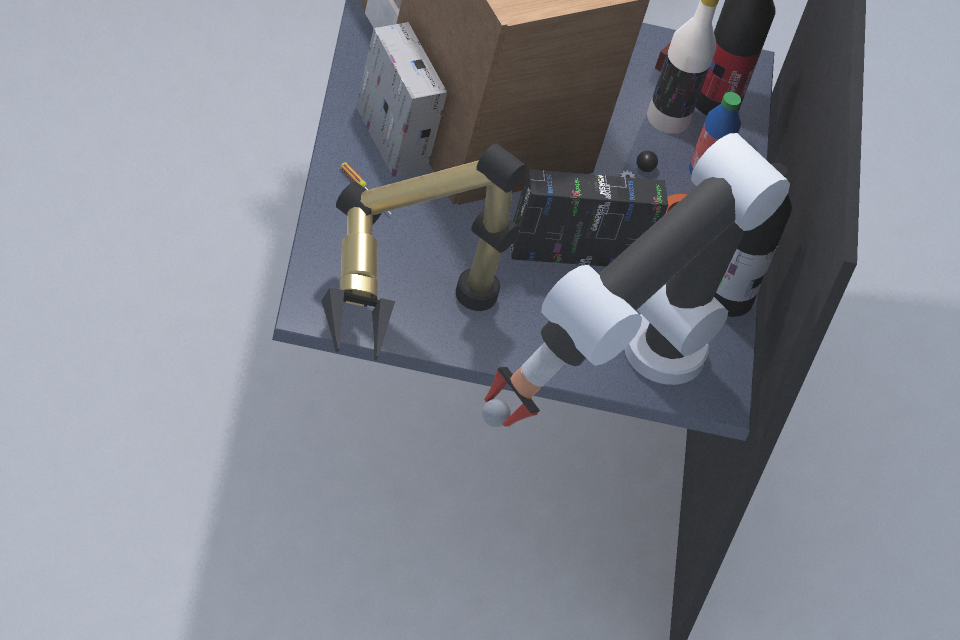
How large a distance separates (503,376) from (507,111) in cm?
51.7

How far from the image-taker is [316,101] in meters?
5.581

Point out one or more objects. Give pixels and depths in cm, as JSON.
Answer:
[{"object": "screwdriver", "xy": [354, 176], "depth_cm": 457.6}, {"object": "ball", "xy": [647, 161], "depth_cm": 470.1}]

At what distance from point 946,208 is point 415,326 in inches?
67.37

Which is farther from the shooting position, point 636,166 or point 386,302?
point 636,166

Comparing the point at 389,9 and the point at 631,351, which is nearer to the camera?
the point at 631,351

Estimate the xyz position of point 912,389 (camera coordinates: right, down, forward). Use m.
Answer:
(0.841, 0.135, 5.394)

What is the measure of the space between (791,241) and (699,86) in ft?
1.154

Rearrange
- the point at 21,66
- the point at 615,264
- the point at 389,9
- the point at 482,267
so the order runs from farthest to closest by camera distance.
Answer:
the point at 21,66 > the point at 389,9 > the point at 482,267 > the point at 615,264

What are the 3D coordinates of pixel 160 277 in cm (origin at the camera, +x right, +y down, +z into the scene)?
(-60.0, -8.0, 521.2)

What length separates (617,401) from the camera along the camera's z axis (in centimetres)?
439.5

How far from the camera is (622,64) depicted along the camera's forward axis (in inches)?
176.88

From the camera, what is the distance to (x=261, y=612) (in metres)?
4.780

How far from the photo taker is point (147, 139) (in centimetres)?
542.8

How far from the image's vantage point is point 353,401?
511.2cm

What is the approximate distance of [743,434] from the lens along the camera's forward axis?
441.8cm

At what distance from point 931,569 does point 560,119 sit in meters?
1.206

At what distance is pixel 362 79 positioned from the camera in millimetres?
4643
